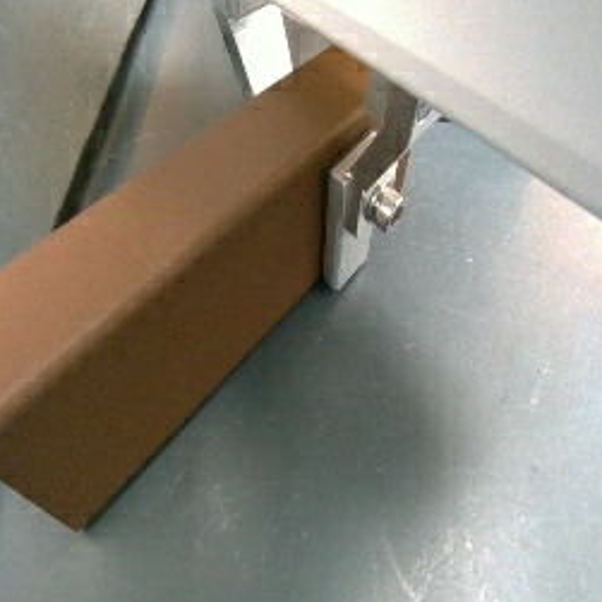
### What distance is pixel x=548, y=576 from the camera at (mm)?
Roughly 105 mm from the viewpoint.

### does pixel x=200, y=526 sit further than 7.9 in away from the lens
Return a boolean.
false

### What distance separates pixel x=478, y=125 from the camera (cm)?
I'd say 6.9 cm.

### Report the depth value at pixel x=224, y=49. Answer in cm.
The camera is 21.2 cm from pixel x=224, y=49.

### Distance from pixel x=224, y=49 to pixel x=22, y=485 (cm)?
Best guess: 19.1 cm.

